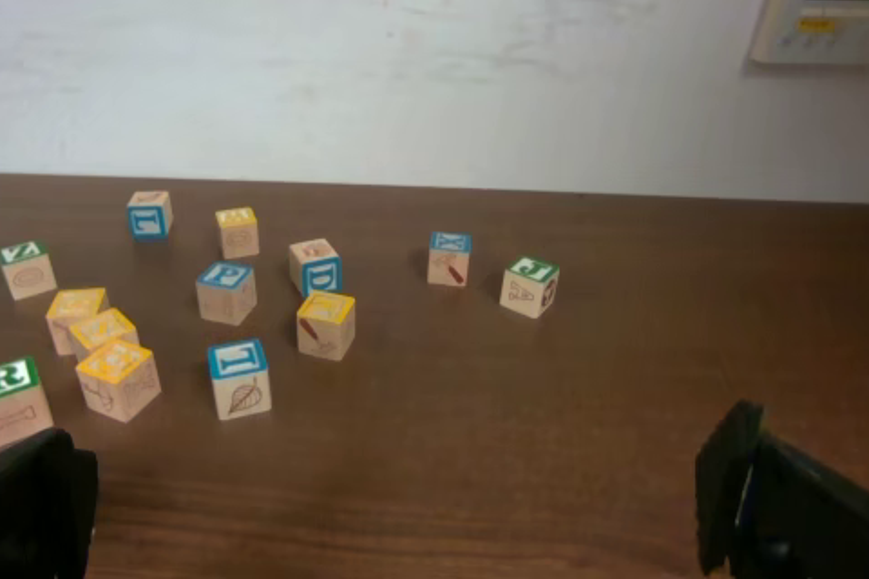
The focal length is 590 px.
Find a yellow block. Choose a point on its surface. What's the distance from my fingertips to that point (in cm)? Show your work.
Where the fingertips would meet: at (364, 467), depth ≈ 9.5 cm
Yellow block: at (328, 306), depth ≈ 37.6 cm
Ahead = object depth - fingertip depth = 37.6 - 9.5 = 28.1 cm
Right of the fingertips ≈ -2.4 cm
Down from the fingertips ≈ 0.0 cm
Distance = sqrt(ahead^2 + right^2 + down^2) = sqrt(28.1^2 + (-2.4)^2 + 0.0^2) = 28.2 cm
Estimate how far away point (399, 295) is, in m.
0.45
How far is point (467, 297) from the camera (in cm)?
44.8
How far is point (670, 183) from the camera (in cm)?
61.9
